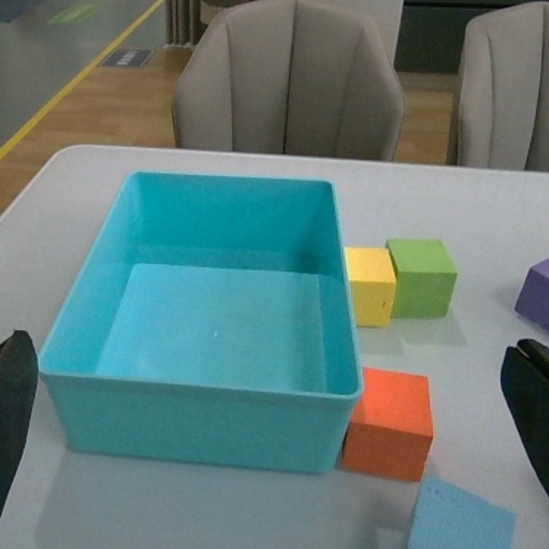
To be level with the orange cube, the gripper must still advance 0.222 metres.
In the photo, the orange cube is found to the right of the gripper.
